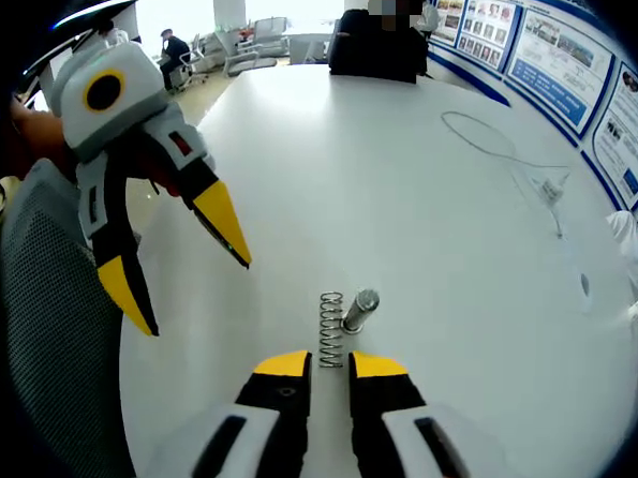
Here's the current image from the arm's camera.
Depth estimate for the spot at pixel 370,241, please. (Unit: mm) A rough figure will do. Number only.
186
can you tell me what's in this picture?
two grippers with yellow and black tips are over a white table with small metal parts on it, in an office-like room with chairs and wall posters.
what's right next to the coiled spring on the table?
a short shiny metal pin is right next to the spring.
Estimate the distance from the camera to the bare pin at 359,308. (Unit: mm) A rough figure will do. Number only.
98
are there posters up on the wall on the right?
yes, several blue and white ones
